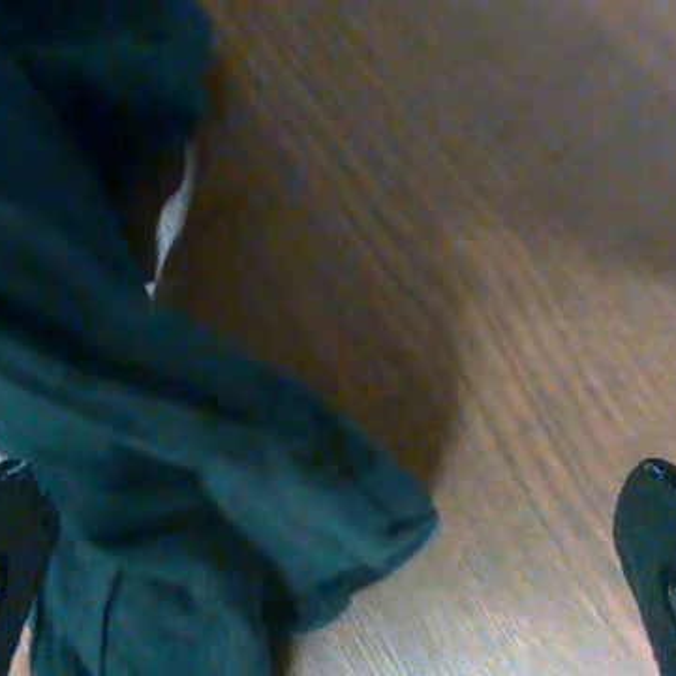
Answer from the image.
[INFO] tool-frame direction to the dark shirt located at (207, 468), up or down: down
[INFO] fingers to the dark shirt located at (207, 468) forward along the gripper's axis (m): 0.08
